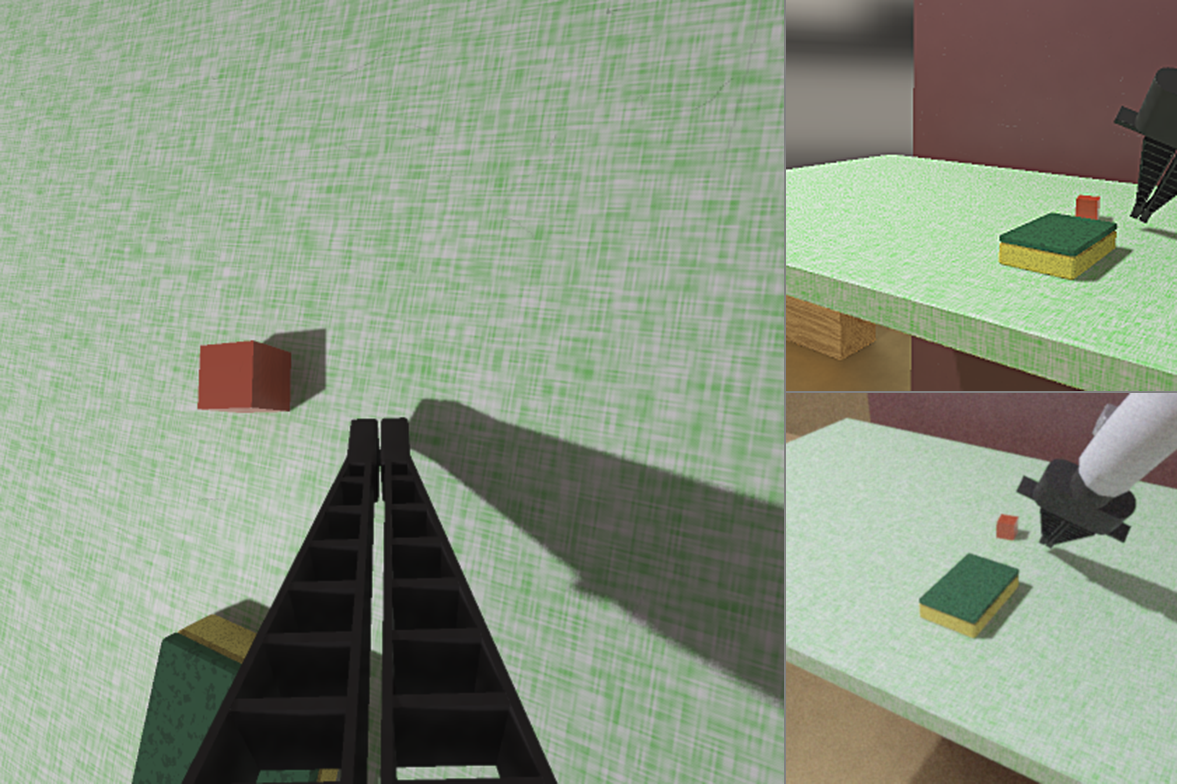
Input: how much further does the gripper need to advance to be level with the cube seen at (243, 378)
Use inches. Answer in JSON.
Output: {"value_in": 0.8}
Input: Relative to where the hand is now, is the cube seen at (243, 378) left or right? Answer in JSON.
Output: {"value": "left"}
